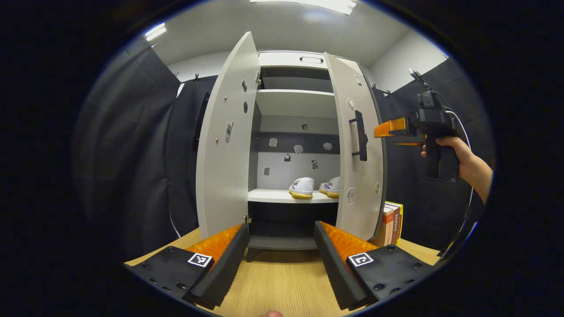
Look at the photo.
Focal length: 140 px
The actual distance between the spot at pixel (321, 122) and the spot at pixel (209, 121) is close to 667 millimetres.
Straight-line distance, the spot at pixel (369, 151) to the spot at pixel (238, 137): 374 millimetres.
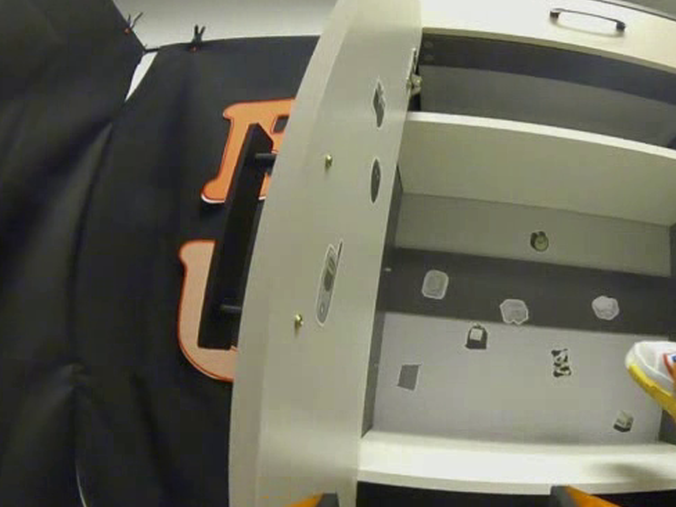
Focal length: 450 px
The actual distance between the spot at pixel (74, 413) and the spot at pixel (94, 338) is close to 187 millimetres.
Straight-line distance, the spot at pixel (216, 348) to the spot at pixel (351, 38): 209 millimetres.
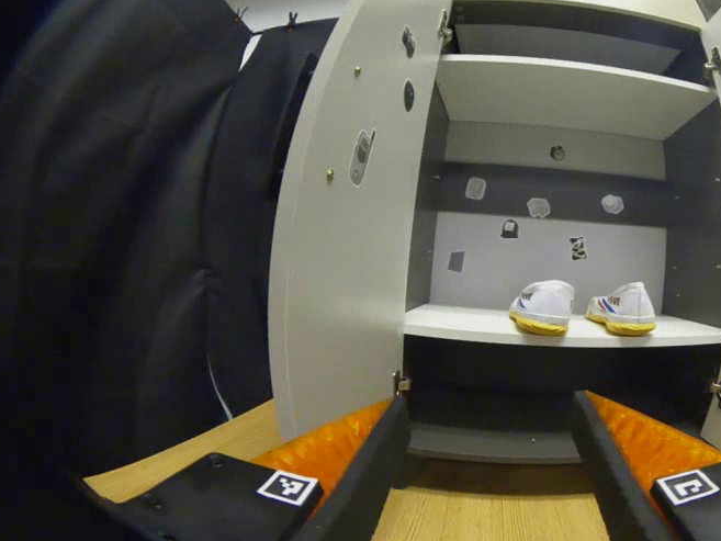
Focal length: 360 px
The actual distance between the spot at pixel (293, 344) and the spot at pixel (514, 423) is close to 483 millimetres.
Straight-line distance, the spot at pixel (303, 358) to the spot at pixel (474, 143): 639 millimetres.
